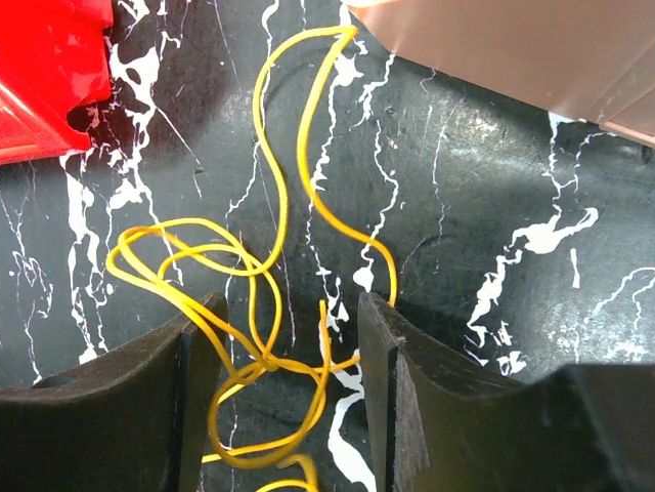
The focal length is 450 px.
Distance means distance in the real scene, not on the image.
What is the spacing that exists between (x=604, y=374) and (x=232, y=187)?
151mm

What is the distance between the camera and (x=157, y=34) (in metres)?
0.175

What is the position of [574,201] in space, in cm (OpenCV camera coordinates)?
(7.0, -1.3, 12.7)

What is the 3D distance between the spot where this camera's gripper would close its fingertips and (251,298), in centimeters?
2.8

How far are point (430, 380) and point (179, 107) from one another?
149 millimetres

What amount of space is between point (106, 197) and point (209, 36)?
8.4 centimetres

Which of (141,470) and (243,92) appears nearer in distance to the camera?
(141,470)

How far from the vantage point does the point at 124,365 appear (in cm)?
8.2

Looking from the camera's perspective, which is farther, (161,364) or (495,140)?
(495,140)

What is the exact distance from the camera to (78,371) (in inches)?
3.18

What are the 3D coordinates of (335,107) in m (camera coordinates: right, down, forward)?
(0.002, -0.047, 0.150)

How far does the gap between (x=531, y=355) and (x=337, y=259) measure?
2.68 inches

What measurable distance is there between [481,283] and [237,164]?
96 mm

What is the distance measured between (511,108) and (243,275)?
0.108 meters

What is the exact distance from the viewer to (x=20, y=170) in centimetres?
21.6

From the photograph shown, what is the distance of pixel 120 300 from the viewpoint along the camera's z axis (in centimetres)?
19.9

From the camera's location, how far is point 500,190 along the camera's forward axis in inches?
5.26

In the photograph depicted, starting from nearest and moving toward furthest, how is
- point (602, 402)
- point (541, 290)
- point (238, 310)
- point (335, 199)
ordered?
point (602, 402), point (541, 290), point (335, 199), point (238, 310)

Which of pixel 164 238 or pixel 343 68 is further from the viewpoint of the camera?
pixel 164 238

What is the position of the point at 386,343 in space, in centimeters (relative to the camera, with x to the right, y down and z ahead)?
(1.3, 2.1, 9.7)

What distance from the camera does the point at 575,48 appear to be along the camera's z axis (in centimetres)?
7.1

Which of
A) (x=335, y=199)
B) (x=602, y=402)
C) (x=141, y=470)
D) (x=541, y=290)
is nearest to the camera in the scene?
(x=602, y=402)

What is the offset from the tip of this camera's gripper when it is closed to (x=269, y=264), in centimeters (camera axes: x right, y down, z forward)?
(-0.9, -1.2, 1.6)

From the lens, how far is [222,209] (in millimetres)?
172

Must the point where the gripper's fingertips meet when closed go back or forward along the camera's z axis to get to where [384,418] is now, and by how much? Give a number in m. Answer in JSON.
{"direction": "back", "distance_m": 0.051}

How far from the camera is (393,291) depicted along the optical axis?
5.85 inches

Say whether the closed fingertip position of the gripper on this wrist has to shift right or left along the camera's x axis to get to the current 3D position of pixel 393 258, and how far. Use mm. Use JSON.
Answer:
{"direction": "right", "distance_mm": 35}
